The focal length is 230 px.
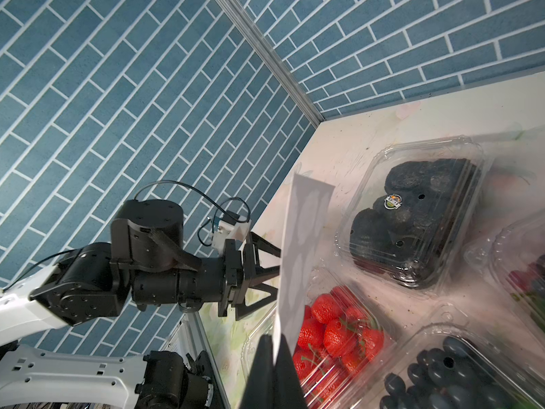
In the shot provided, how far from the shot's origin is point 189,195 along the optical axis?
695 millimetres

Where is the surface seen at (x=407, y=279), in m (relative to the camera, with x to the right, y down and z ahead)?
(0.154, 0.080, 0.264)

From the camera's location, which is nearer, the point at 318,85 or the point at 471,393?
the point at 471,393

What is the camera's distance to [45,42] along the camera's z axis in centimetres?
49.9

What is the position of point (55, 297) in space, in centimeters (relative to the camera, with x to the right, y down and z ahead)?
(-23.4, 9.3, 23.9)

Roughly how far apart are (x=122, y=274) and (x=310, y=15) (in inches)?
25.19

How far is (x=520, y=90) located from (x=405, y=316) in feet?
1.25

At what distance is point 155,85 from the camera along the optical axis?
0.61m

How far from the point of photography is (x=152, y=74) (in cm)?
60.6

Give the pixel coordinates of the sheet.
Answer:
(301, 247)

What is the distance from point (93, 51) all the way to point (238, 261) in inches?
23.80

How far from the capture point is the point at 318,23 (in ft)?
1.87

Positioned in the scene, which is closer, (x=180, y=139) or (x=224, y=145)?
(x=180, y=139)

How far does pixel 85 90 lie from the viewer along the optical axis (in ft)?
1.78

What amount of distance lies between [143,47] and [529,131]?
0.79 m

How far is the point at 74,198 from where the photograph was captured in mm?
557

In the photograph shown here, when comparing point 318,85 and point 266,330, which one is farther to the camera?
point 318,85

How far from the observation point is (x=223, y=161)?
0.73 metres
